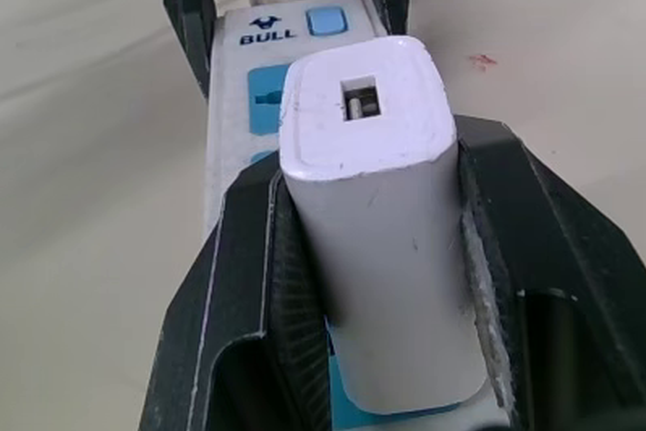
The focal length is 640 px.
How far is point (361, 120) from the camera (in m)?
0.084
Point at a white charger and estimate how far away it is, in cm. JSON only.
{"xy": [378, 182], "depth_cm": 7.6}
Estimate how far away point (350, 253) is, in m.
0.081
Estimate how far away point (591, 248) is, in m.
0.065
